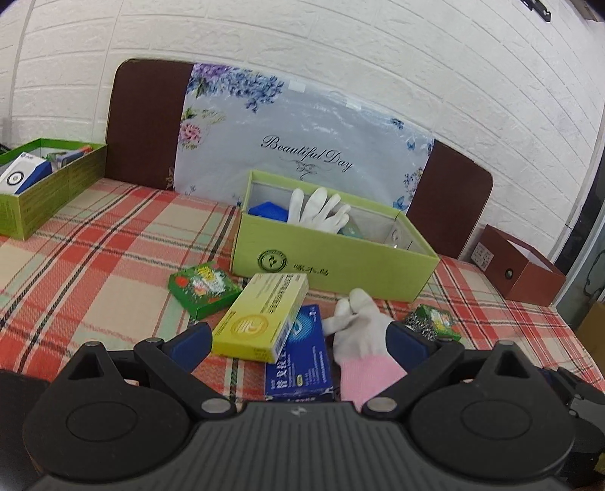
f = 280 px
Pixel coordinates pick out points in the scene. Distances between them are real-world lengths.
<question>Pixel (x=277, y=376) and pixel (x=483, y=176): distance? Tell me briefly.</question>
<answer>About 0.610 meters.</answer>
<question>i need the depth for pixel (x=483, y=176)
Tell me briefly.</question>
<answer>0.528 meters from the camera.</answer>
<question>If I drew a straight line from pixel (x=320, y=268) to pixel (x=99, y=270), how long would it be? Tell me briefly.</question>
<answer>Estimated: 0.271 meters.</answer>
<question>Does pixel (x=277, y=376) sit beyond the 0.4 meters mark from the camera?</question>
<answer>No.</answer>
<question>From this vantage point, how far off is pixel (x=320, y=268)? Tell me briefly.</question>
<answer>Somewhere near 0.346 meters.</answer>
<question>Is pixel (x=99, y=270) farther from the camera than pixel (x=149, y=109), or is it the other way around? Answer in a sentence.</question>
<answer>Pixel (x=149, y=109) lies farther out.</answer>
<question>Could you estimate how far pixel (x=291, y=351) is from the camera? Tell me briefly.</question>
<answer>About 0.242 meters from the camera.</answer>
<question>Let me know the depth of pixel (x=274, y=368). Answer in a sentence.</question>
<answer>The depth is 0.227 meters.</answer>
